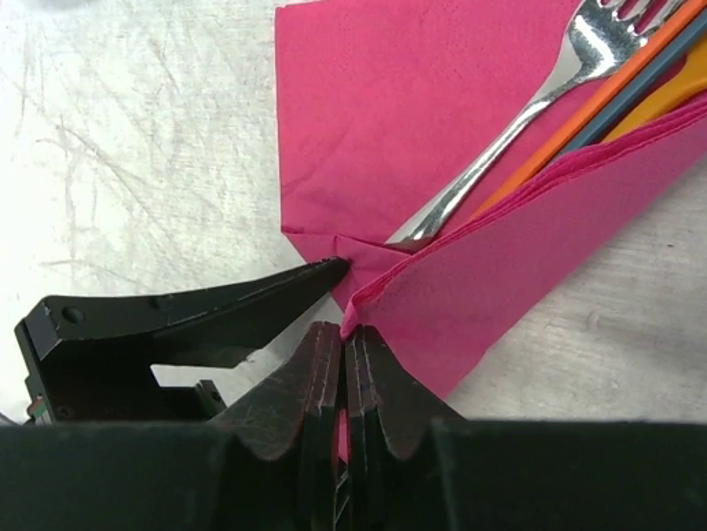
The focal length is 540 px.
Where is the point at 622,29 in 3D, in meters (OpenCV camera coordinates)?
(0.083, -0.073, 0.167)

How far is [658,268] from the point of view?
17.6 cm

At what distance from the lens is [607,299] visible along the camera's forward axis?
18.7 cm

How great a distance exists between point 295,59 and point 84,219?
208 mm

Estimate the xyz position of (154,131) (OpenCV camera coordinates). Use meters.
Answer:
(-0.114, -0.077, 0.306)

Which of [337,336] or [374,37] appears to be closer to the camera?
[337,336]

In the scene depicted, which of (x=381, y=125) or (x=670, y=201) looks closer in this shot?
(x=670, y=201)

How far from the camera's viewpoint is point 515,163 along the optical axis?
0.19m

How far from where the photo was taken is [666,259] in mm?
174

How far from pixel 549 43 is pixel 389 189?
0.08 meters

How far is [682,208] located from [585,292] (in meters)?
0.04

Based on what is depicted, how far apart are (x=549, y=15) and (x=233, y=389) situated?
24.1cm

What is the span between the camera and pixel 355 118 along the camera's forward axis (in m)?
0.23

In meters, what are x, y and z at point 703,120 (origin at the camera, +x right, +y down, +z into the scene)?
(0.101, -0.042, 0.156)

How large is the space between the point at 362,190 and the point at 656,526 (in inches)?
8.27

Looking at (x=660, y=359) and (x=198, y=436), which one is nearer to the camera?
(x=198, y=436)

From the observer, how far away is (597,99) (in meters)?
0.17

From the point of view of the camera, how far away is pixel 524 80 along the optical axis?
0.19 m

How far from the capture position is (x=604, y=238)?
0.595 ft

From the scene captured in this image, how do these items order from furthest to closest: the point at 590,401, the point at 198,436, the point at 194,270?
the point at 194,270, the point at 590,401, the point at 198,436

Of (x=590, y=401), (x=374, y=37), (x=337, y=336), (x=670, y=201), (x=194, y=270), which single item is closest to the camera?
(x=337, y=336)

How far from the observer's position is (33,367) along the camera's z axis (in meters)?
0.17
